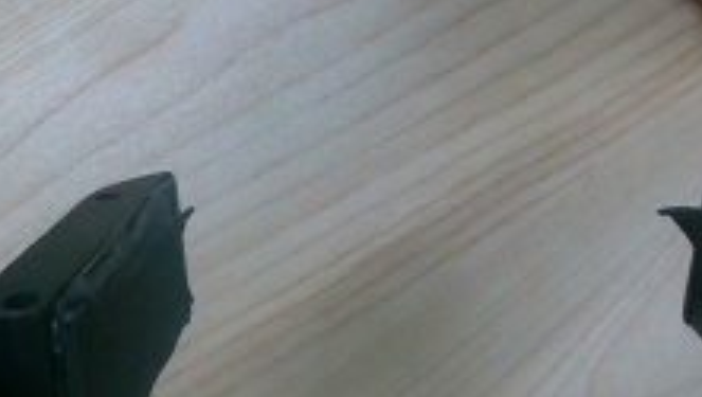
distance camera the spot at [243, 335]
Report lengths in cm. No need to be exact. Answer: 16 cm.
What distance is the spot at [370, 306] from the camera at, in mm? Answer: 160 mm.
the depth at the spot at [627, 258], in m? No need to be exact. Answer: 0.16 m.
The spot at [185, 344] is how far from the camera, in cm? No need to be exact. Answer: 16 cm.
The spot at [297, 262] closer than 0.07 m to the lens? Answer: No.
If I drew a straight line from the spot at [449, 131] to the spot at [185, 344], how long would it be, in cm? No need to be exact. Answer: 8 cm.
